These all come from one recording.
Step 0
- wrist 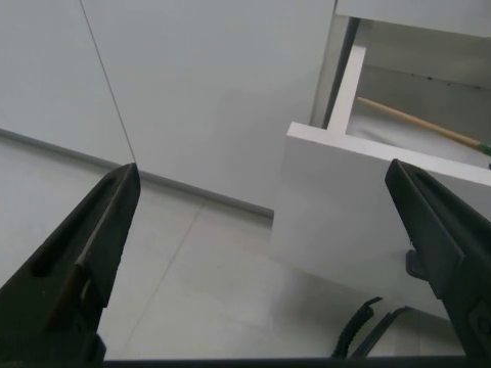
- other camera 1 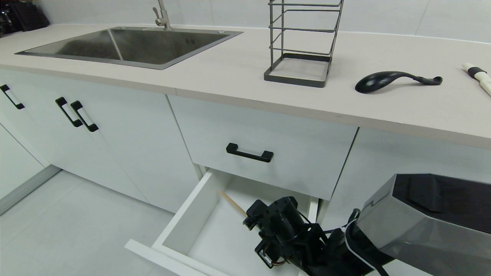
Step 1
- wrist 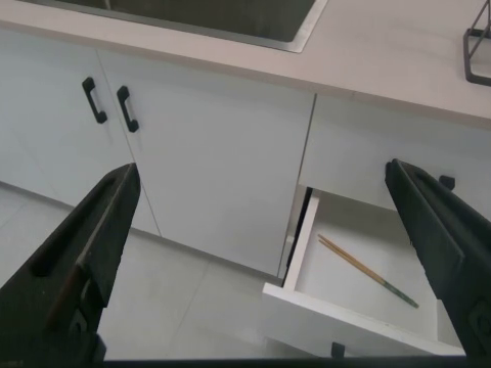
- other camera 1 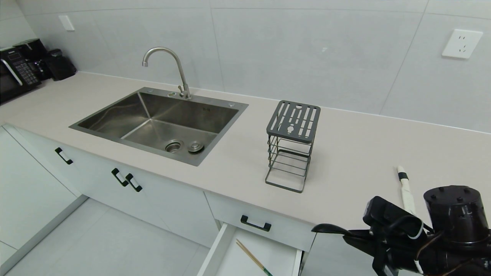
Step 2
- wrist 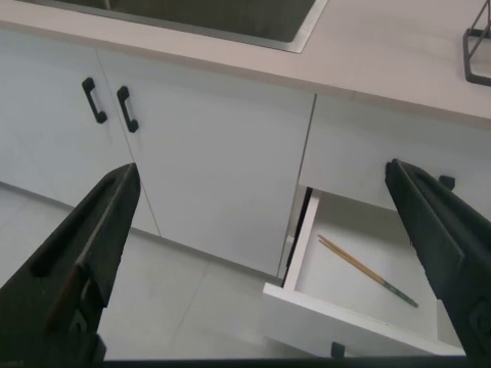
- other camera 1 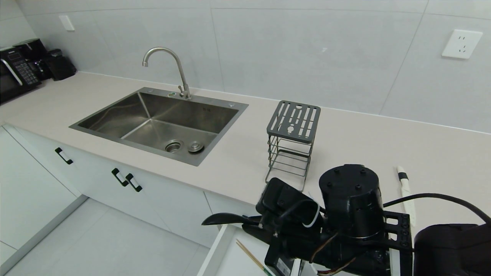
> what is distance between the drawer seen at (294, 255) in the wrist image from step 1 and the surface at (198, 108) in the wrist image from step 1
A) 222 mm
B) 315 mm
B
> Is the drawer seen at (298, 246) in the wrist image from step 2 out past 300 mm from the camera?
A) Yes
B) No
A
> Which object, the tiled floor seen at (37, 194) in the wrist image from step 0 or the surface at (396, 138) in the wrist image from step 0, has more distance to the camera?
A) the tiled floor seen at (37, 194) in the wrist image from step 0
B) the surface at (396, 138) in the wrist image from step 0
A
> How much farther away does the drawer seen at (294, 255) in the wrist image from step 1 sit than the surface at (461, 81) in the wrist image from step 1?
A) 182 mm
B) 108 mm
B
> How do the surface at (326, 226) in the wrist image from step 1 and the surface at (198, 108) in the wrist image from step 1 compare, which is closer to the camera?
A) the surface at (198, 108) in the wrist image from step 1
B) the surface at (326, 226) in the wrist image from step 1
A
